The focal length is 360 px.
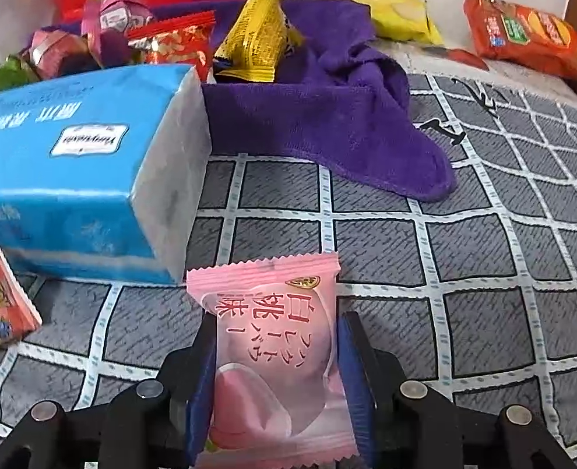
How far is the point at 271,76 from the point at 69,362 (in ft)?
0.63

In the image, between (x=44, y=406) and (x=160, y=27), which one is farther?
(x=160, y=27)

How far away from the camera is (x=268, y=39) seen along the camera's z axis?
213mm

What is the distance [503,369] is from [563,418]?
0.03m

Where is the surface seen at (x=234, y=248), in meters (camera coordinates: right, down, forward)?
(-0.022, 0.006, 0.147)

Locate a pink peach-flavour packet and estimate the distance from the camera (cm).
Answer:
(271, 359), 10.3 cm

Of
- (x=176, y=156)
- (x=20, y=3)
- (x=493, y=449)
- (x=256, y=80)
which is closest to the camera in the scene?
(x=493, y=449)

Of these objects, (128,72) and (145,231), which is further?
(128,72)

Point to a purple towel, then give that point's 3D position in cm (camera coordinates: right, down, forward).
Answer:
(335, 115), at (2.2, -5.6, 16.3)

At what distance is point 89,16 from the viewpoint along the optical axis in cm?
19.6

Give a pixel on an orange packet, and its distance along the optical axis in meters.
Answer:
[527, 39], 0.300 meters

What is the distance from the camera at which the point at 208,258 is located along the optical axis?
14.3 centimetres

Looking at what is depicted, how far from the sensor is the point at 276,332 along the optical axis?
0.11 metres

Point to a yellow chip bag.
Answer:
[374, 1]

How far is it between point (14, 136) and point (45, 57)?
0.16 metres

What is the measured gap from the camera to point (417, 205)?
0.16 meters

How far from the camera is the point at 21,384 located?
0.10 m

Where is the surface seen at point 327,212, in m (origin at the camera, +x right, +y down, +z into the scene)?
(0.018, -0.010, 0.160)

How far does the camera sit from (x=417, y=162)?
16.6cm

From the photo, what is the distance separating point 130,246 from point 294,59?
202 millimetres

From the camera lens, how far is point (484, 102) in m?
0.23

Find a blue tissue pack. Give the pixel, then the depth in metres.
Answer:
(55, 173), 0.096 metres
